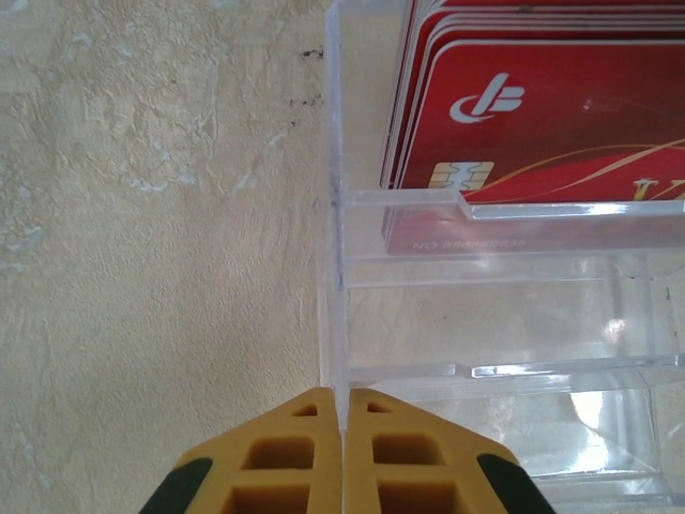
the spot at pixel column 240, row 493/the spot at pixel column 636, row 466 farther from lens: the spot at pixel column 636, row 466
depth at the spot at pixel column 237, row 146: 132 mm
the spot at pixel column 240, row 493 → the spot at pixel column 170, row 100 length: 116 mm
